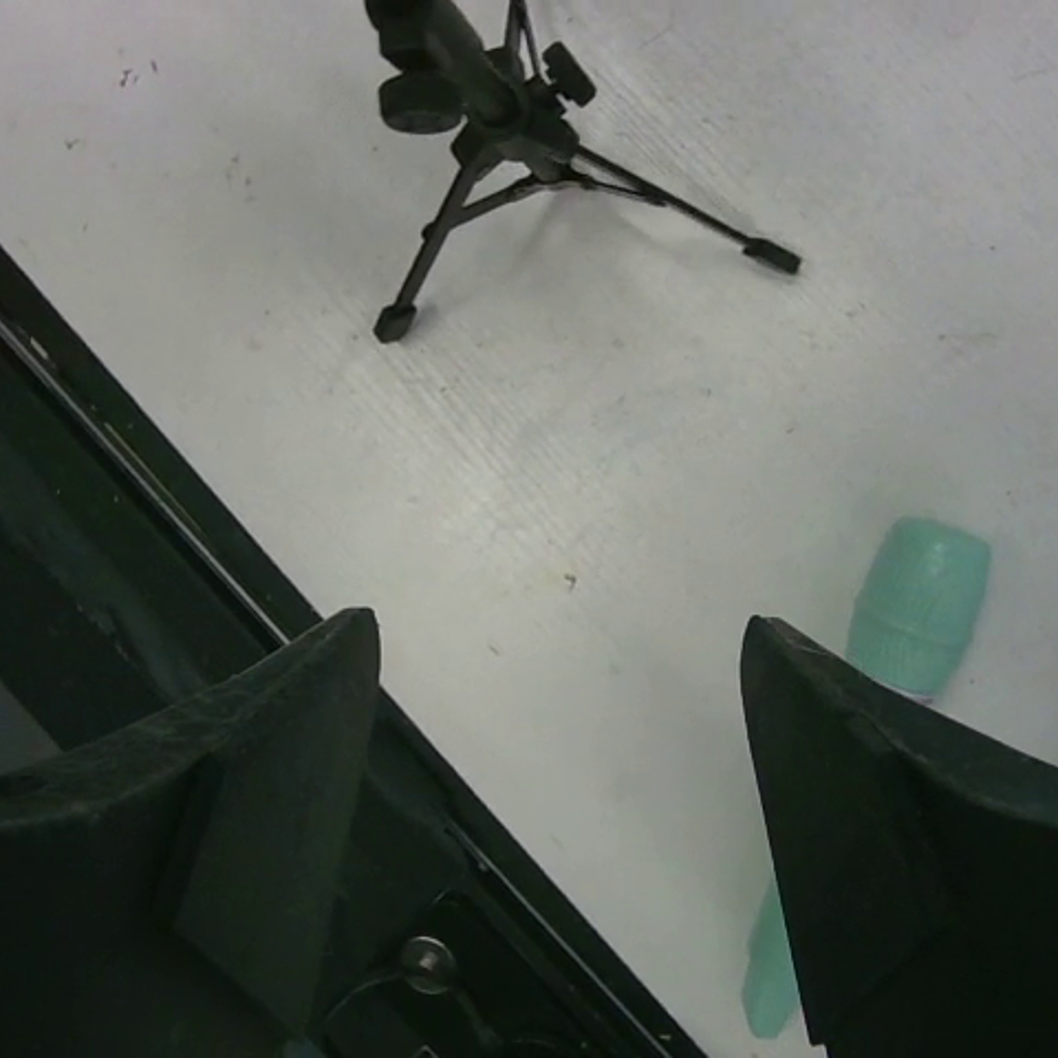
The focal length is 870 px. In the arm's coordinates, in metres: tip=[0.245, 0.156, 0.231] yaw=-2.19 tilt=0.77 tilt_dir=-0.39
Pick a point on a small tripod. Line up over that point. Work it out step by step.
Small tripod: at (415, 100)
Going straight down, the gripper lands at: (681, 505)
Gap right in the image ≈ -0.056 m
Gap up in the image ≈ 0.118 m
Image right, in the arm's axes = (cos(yaw), sin(yaw)) = (cos(-2.19), sin(-2.19)) = (-0.580, -0.814)
Image up, in the arm's axes = (-sin(yaw), cos(yaw)) = (0.814, -0.580)
Move = gap right · image right + gap up · image up = -0.056 · (-0.580, -0.814) + 0.118 · (0.814, -0.580) = (0.129, -0.023) m
Goal = tip + move = (0.245, 0.156) + (0.129, -0.023) = (0.374, 0.133) m
Length of the move = √(0.129² + (-0.023)²) = 0.131 m
Lined up before the move (within 0.02 m)? 0.131 ≥ 0.02, so no
